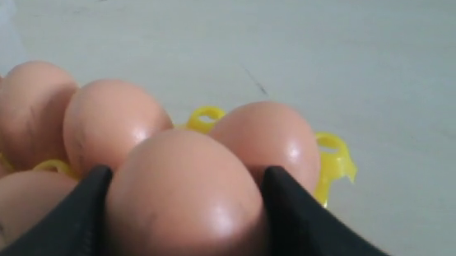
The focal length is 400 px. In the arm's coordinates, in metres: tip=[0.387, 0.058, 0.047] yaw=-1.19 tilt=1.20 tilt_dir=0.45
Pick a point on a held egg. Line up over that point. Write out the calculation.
Held egg: at (184, 237)
Going straight down, the gripper lands at: (189, 194)
Offset right in the picture ≈ 0.003 m
Offset up in the picture ≈ -0.027 m
Picture right, in the arm's axes = (cos(yaw), sin(yaw)) = (cos(-1.19), sin(-1.19)) = (0.372, -0.928)
Picture up, in the arm's axes = (-sin(yaw), cos(yaw)) = (0.928, 0.372)
Move = offset right × picture right + offset up × picture up = 0.003 × (0.372, -0.928) + (-0.027) × (0.928, 0.372) = (-0.024, -0.013) m
New position = tip + move = (0.387, 0.058) + (-0.024, -0.013) = (0.363, 0.045) m
Distance to move = √((-0.024)² + (-0.013)²) = 0.027 m
Lined up already (within 0.02 m)? 0.027 ≥ 0.02, so no
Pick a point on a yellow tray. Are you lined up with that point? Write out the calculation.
Yellow tray: at (333, 157)
Going straight down, the gripper lands at: (189, 194)
Offset right in the picture ≈ 0.050 m
Offset up in the picture ≈ 0.025 m
Picture right, in the arm's axes = (cos(yaw), sin(yaw)) = (cos(-1.19), sin(-1.19)) = (0.372, -0.928)
Picture up, in the arm's axes = (-sin(yaw), cos(yaw)) = (0.928, 0.372)
Move = offset right × picture right + offset up × picture up = 0.050 × (0.372, -0.928) + 0.025 × (0.928, 0.372) = (0.042, -0.037) m
New position = tip + move = (0.387, 0.058) + (0.042, -0.037) = (0.429, 0.021) m
Distance to move = √(0.042² + (-0.037)²) = 0.056 m
Lined up (within 0.02 m)? 0.056 ≥ 0.02, so no
